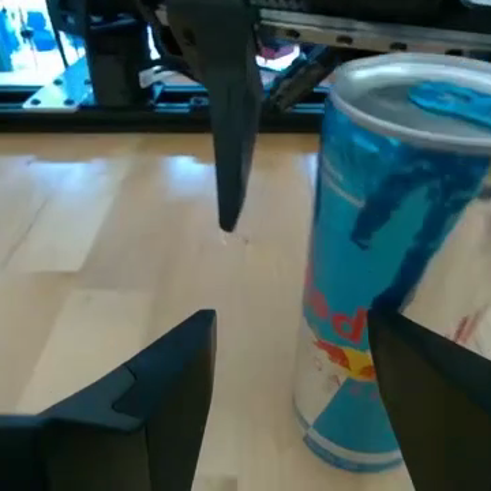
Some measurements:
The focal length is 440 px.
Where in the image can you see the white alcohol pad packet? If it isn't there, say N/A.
N/A
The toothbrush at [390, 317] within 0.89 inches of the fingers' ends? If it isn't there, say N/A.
N/A
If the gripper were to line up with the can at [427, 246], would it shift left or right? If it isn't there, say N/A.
right
